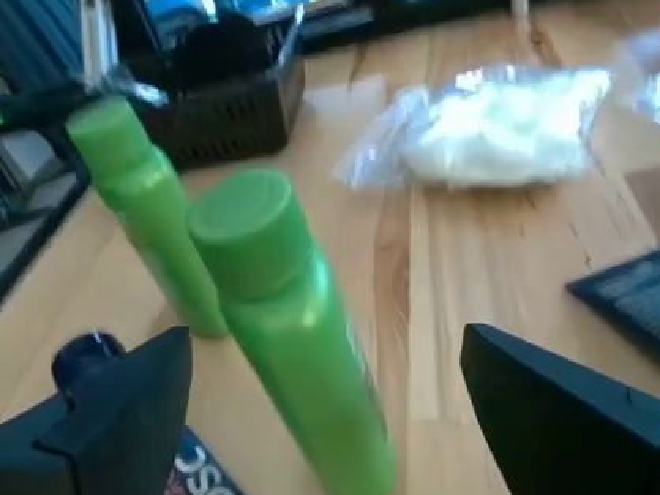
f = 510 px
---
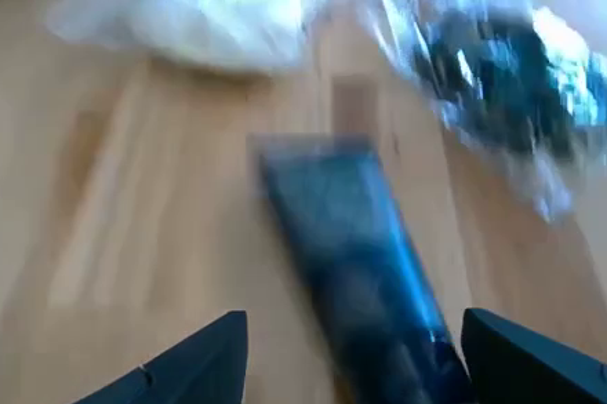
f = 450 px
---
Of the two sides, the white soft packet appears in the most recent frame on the left.
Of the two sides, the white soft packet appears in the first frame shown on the right.
